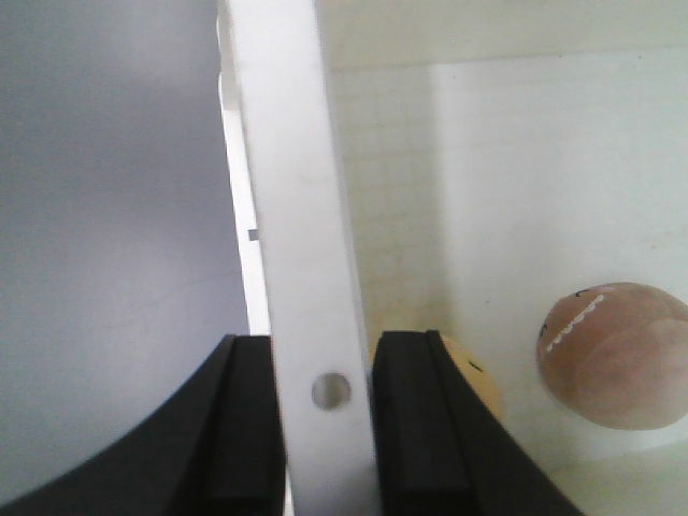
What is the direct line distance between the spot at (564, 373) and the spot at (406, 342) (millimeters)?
239

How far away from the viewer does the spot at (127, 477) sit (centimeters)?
7

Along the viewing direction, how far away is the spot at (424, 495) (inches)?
3

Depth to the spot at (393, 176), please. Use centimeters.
33

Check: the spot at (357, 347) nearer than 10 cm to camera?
Yes.

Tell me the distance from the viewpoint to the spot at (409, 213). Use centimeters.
33

